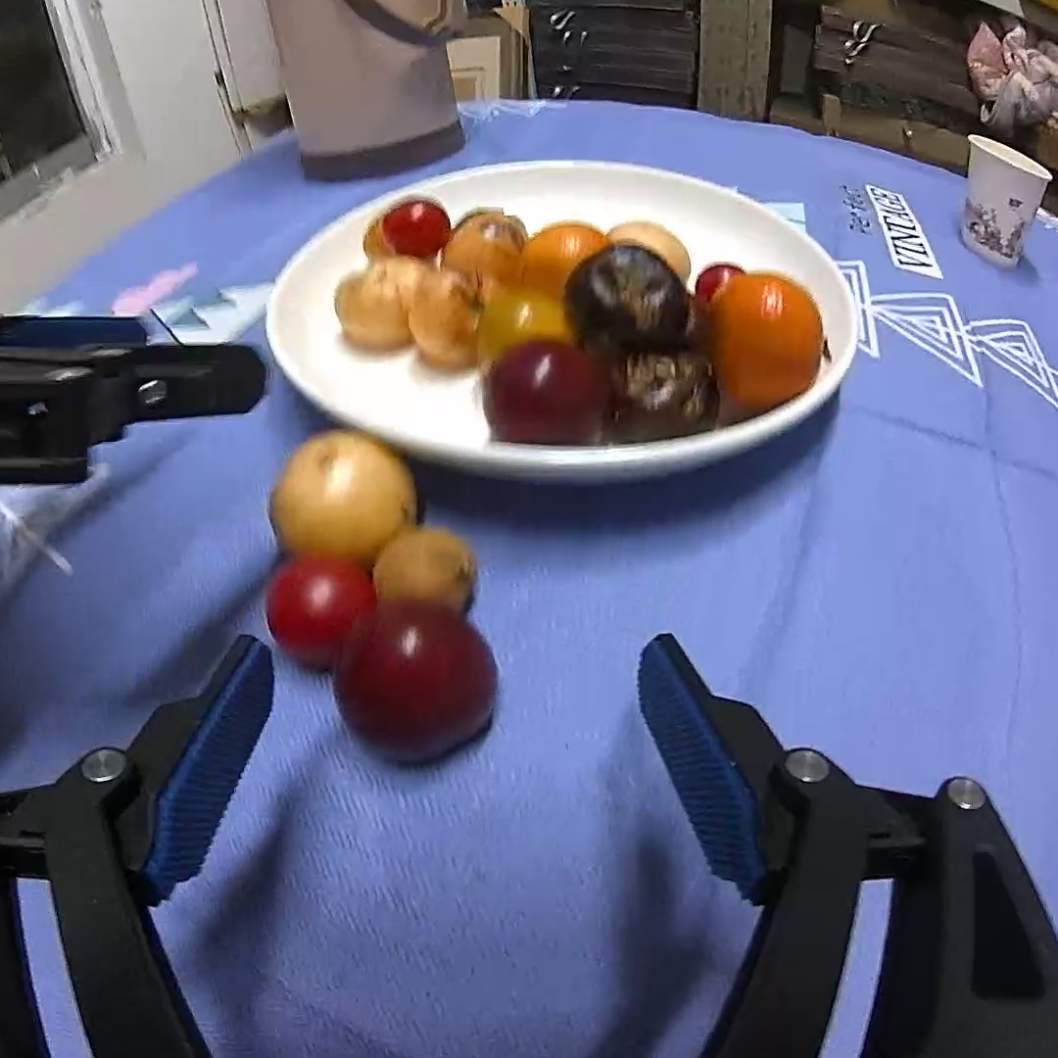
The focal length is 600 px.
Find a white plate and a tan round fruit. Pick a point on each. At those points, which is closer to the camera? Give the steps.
White plate: pixel (635, 193), depth: about 30.9 cm
Tan round fruit: pixel (341, 498), depth: about 16.9 cm
Compare the depths: 16.9 < 30.9
Closer to the camera: tan round fruit
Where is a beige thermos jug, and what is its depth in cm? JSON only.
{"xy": [362, 16], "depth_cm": 35.4}
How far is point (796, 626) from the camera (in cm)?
15.2
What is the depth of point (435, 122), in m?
0.46
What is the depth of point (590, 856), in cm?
12.2
